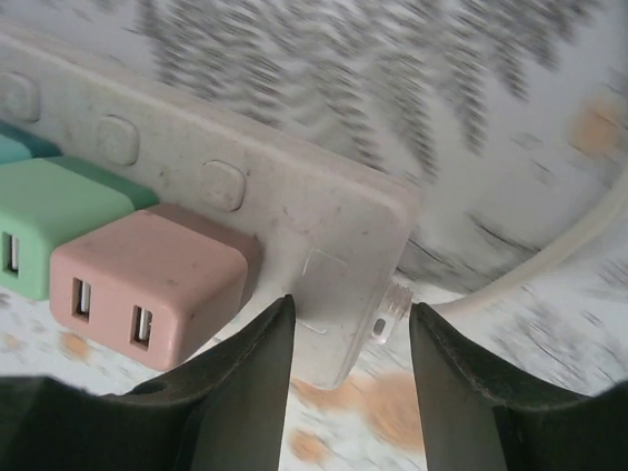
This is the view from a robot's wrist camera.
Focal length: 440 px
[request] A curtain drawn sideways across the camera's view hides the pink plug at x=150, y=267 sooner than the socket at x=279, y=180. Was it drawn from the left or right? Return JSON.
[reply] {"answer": "left"}
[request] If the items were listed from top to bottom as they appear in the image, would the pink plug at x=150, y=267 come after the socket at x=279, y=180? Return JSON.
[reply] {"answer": "yes"}
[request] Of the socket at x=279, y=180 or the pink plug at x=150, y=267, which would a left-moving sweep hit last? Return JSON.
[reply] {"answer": "the pink plug"}
